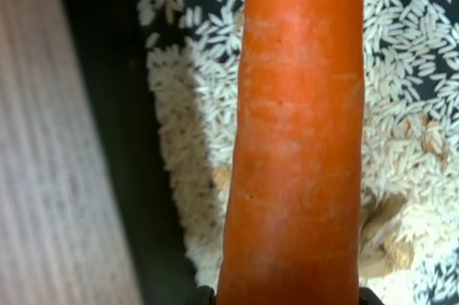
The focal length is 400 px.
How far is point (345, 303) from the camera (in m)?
0.078
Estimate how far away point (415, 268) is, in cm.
17.1
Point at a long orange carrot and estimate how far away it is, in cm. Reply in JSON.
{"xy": [288, 283], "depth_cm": 7.5}
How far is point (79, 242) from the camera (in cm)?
16.2
